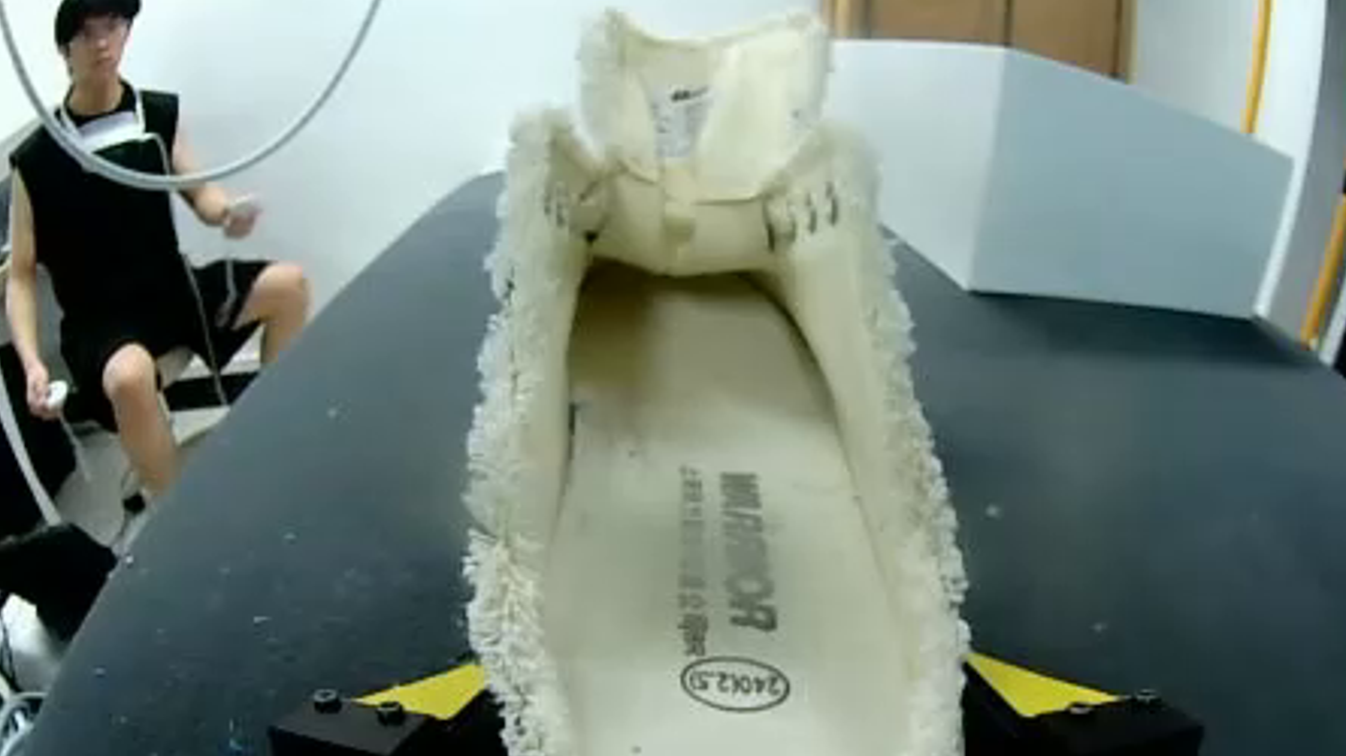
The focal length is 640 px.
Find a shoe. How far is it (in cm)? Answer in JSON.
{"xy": [512, 542], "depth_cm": 8.8}
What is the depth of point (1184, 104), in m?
1.090
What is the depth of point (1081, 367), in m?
0.275
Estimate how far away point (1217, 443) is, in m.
0.226
